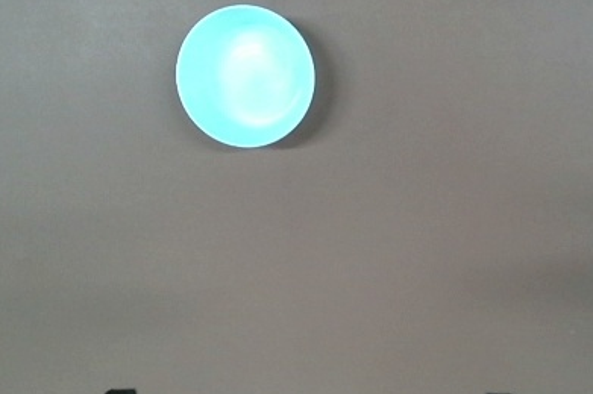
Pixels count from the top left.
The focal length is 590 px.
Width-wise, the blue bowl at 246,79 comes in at 12 centimetres.
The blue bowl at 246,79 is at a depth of 53 centimetres.
